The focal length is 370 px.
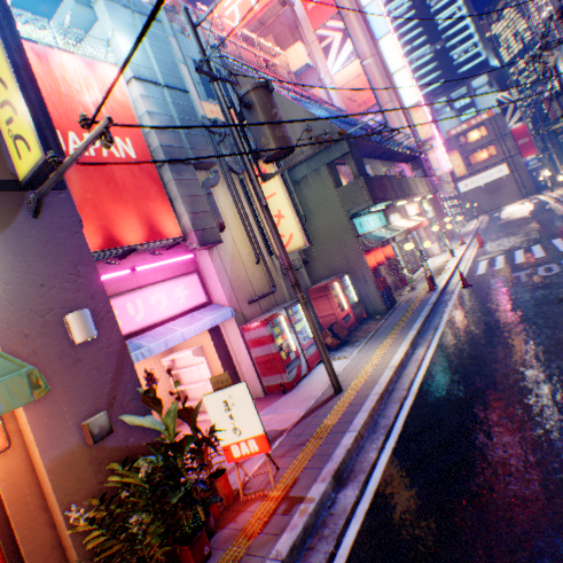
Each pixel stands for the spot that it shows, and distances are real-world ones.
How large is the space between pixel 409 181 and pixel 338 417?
17.9m

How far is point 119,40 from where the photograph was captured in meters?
9.46

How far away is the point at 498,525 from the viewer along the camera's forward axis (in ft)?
13.9

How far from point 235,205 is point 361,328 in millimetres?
6597

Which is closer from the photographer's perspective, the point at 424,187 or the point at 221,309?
the point at 221,309

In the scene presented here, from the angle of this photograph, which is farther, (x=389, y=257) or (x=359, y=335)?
(x=389, y=257)

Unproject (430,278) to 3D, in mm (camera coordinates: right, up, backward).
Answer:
(6446, 208, -16537)

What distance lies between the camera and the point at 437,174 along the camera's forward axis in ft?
112

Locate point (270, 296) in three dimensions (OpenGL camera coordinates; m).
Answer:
(-0.42, -0.46, -12.32)

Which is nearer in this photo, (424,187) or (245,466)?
(245,466)

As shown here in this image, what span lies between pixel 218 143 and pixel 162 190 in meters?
3.71

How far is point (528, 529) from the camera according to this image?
407 centimetres

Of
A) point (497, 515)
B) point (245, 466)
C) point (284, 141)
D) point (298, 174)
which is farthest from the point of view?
point (298, 174)

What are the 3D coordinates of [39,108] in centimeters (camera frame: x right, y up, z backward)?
(-335, 240, -473)

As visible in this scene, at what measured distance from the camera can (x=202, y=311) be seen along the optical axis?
10122mm

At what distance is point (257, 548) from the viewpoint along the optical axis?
485 cm

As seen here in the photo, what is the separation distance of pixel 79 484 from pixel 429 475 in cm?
466

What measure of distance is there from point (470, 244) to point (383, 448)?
79.0 feet

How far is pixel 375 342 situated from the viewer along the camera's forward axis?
11.7 meters

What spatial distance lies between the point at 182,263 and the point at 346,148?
835 centimetres

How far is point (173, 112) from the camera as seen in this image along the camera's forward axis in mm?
10487

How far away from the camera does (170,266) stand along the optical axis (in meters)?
9.92

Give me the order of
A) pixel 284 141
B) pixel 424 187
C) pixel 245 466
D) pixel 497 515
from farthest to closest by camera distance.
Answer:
1. pixel 424 187
2. pixel 284 141
3. pixel 245 466
4. pixel 497 515
